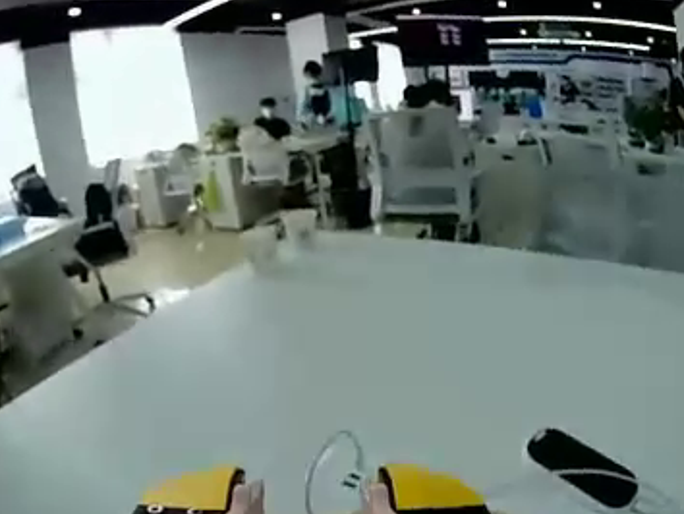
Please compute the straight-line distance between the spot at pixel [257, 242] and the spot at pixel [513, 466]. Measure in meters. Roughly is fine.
Around 0.59 meters, point to point.

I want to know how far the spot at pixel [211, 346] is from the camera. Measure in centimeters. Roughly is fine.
About 56 centimeters.

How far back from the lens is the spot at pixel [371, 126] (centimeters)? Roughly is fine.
About 198 centimeters.

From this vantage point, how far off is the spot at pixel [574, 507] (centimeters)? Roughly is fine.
About 25 centimeters.

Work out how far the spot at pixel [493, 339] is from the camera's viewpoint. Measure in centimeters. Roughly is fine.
Depth: 50 centimeters.

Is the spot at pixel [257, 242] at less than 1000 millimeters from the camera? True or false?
True

